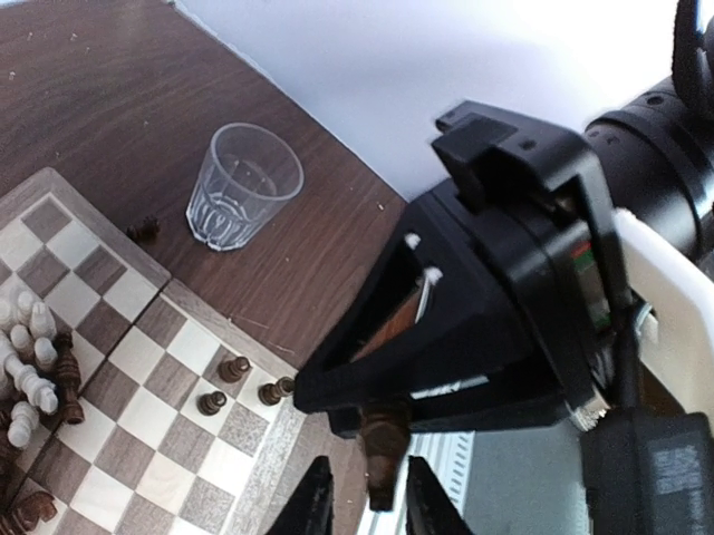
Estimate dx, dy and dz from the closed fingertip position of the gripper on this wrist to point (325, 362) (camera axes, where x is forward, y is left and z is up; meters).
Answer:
(0.028, 0.015, 0.025)

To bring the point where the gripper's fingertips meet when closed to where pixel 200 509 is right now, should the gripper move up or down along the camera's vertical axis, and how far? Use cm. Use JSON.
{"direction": "down", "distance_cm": 9.2}

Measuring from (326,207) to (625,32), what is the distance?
0.50m

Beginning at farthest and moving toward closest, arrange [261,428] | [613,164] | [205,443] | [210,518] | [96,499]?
[261,428] > [205,443] > [210,518] > [96,499] > [613,164]

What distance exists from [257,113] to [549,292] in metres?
0.48

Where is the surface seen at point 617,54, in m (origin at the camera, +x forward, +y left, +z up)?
(0.393, -0.361, 0.323)

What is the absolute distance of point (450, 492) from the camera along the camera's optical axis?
35.4cm

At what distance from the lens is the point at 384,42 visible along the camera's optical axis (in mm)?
490

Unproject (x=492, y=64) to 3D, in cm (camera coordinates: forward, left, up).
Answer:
(46.7, -18.2, 31.2)

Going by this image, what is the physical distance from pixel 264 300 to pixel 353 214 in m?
0.20

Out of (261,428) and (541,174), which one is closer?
(541,174)

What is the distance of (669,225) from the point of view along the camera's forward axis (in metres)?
0.08

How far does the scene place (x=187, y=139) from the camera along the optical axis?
1.172 ft

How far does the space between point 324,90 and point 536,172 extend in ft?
1.90

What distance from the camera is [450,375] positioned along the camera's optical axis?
9.0 cm

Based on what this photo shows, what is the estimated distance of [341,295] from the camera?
1.313ft

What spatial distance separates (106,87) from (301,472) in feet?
1.41

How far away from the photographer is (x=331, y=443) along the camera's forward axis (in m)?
0.30

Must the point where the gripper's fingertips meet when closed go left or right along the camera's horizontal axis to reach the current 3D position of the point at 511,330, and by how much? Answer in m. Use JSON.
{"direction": "right", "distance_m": 0.030}

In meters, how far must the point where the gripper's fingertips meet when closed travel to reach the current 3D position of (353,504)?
0.24

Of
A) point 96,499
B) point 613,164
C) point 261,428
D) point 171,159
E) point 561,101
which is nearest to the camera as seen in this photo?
point 613,164

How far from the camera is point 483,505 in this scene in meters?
0.37

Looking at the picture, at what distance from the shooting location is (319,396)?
110mm

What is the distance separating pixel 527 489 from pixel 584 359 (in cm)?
47.5

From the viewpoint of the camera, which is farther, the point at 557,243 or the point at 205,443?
the point at 205,443

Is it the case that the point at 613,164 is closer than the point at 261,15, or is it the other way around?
the point at 613,164

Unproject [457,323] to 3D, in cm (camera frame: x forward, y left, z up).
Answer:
(7.9, -2.0, -1.0)
